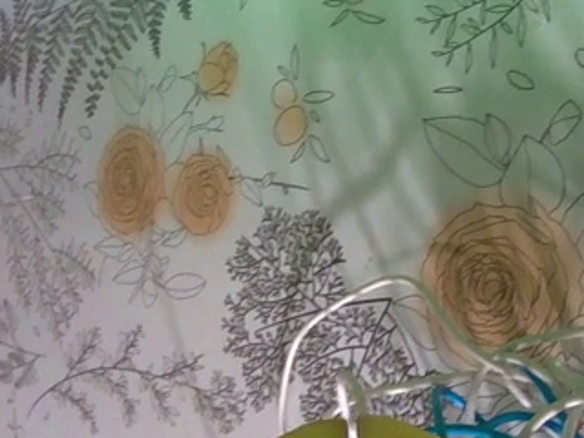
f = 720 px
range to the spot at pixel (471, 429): 158 mm
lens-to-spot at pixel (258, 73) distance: 216 mm
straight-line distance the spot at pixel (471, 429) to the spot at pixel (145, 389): 127 mm
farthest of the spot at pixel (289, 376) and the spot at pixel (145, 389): the spot at pixel (145, 389)
